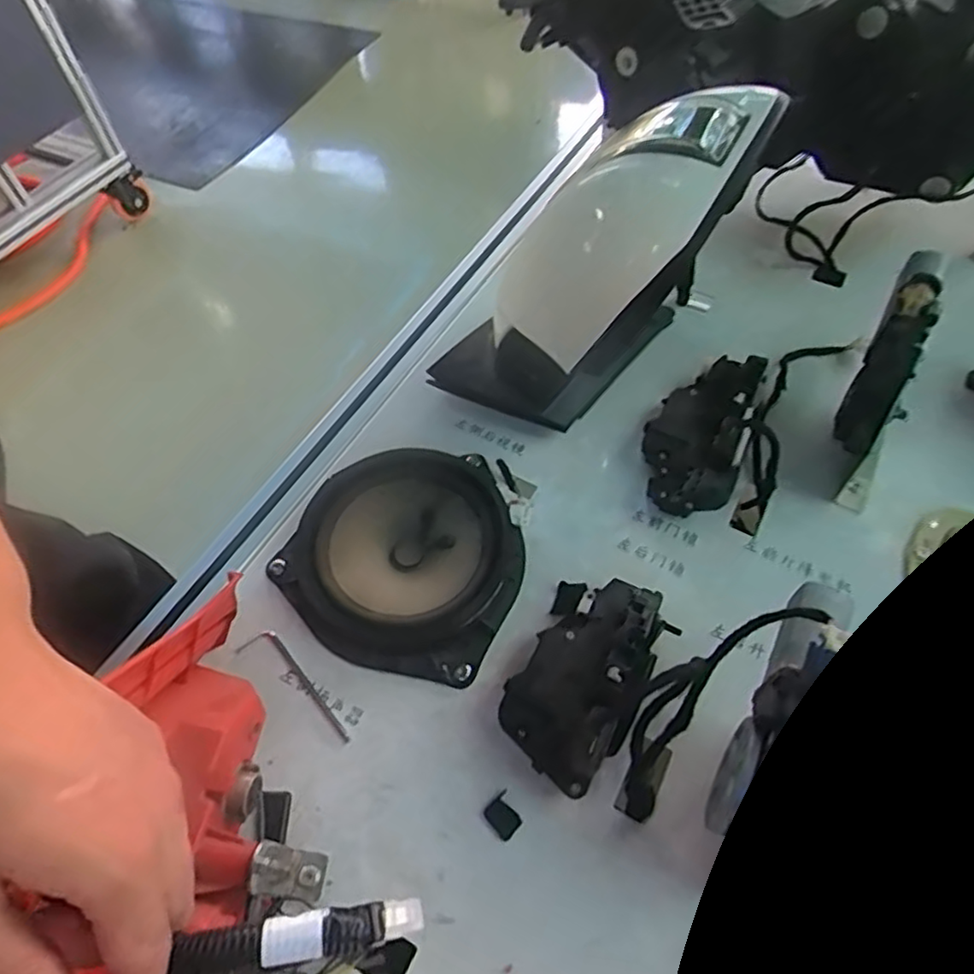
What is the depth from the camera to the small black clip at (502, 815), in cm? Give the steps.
Edge pixels: (491, 799), (512, 836)
Physical size across the view ≈ 2.7 cm
Size in the image = √((512 - 491)² + (836 - 799)²) = 43 px
Focal length ≈ 640 px
Depth = focal length · physical size / size in the image = 640 · 2.7 / 43 = 40.2 cm
